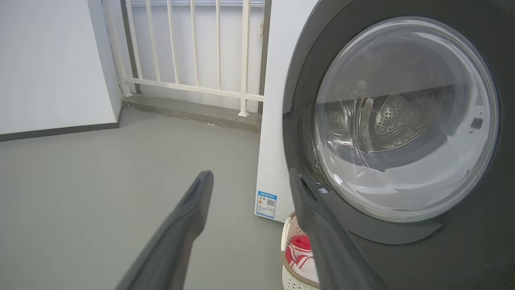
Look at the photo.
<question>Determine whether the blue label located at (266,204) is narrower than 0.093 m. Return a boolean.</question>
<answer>true</answer>
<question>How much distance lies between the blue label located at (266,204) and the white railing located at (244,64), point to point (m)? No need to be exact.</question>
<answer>About 0.85 m.</answer>
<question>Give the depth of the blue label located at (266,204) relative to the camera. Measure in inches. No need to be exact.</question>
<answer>26 in, roughly.</answer>
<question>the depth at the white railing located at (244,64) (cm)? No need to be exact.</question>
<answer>The white railing located at (244,64) sits about 118 cm away.</answer>
